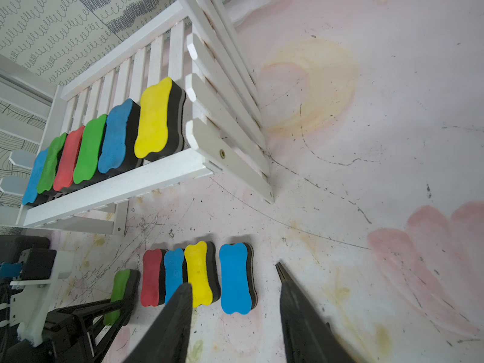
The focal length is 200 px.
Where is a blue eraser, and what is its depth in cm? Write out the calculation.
Location: (235, 255)
Edge pixels: (221, 279), (252, 278)
Apparent size = sqrt((252 - 221)**2 + (279 - 278)**2) = 31 px
Actual size ~ 3.7 cm
Distance from the camera = focal length * actual size / apparent size = 200 * 3.7 / 31 = 23.9 cm
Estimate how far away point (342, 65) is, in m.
0.27
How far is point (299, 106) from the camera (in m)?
0.28
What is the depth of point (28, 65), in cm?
58.6
